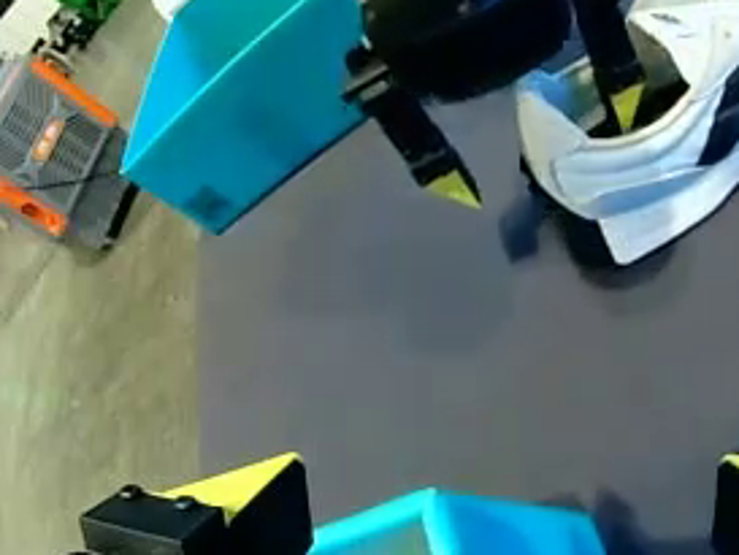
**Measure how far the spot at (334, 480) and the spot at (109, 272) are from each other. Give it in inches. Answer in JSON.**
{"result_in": 119}

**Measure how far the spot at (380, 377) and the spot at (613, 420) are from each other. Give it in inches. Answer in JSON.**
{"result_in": 7}

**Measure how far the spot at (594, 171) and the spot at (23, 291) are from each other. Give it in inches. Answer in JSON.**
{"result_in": 211}

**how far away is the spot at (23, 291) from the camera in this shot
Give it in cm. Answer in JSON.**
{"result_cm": 450}

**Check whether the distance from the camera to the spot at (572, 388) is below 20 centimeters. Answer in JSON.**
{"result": false}

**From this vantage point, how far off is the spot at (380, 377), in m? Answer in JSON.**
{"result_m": 0.41}

